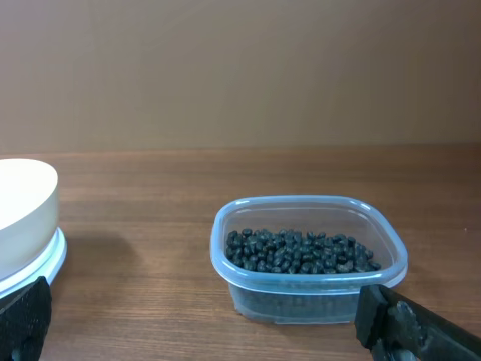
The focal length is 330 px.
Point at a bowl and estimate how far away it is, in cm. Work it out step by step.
Position in the image: (276, 297)
Endpoints: (211, 259), (407, 259)
Span in pixels = 407 - 211 = 196 px
Real span: about 15.4 cm
Distance from the camera = focal length * real span / span in pixels = 330 * 15.4 / 196 = 25.9 cm
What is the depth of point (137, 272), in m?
0.358
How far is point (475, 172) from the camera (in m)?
0.513
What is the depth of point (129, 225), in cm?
43.5
